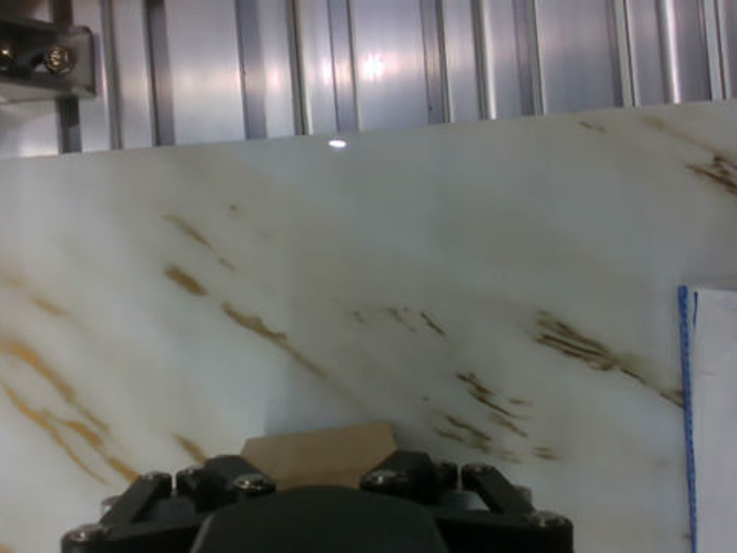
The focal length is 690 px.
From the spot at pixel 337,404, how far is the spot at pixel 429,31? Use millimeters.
164 mm

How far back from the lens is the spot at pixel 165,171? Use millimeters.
289 mm

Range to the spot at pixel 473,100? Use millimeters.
299 mm

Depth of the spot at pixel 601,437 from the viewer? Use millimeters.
297 mm

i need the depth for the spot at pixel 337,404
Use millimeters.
292 mm

